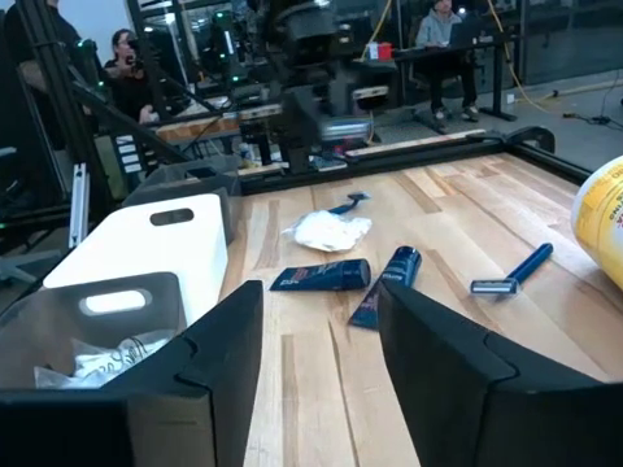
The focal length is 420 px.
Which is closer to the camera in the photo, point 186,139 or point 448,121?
point 186,139

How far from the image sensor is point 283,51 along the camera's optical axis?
1.507ft

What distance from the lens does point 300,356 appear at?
35.0 centimetres

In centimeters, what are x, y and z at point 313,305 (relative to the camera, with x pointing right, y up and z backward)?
(0.1, -7.0, -41.4)

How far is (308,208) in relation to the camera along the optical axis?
657 mm

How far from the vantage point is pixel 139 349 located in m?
0.317

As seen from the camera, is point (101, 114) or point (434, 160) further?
point (434, 160)

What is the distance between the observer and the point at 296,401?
0.306 meters

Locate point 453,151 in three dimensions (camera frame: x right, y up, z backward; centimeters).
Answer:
(25.2, 14.7, -76.8)

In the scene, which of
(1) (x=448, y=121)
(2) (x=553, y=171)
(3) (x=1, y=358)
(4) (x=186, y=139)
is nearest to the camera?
(3) (x=1, y=358)

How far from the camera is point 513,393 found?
58 millimetres

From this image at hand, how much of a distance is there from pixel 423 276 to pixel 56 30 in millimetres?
663

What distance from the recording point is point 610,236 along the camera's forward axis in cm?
33.0

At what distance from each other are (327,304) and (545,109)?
180.75 inches

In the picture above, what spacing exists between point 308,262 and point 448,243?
0.161 m

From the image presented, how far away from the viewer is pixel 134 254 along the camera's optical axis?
45.8cm

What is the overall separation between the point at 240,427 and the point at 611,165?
0.397m

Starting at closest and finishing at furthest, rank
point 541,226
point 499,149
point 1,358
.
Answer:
1. point 1,358
2. point 541,226
3. point 499,149

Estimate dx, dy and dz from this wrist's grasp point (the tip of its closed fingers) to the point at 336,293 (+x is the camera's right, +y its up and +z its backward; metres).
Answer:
(0.020, -0.041, -0.316)

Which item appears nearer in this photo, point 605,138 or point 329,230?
point 329,230

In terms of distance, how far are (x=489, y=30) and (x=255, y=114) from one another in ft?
13.334

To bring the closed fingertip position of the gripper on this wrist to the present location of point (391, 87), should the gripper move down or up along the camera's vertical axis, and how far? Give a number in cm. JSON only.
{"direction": "up", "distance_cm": 18.4}

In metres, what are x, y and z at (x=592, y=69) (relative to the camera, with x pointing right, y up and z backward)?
(2.902, 1.698, -4.502)

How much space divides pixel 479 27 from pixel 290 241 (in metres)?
3.964

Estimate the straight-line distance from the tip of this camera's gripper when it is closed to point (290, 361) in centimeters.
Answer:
25.3

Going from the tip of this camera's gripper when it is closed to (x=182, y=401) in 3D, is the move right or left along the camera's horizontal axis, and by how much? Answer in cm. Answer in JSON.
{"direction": "left", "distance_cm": 2.0}

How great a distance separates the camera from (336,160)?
798 millimetres
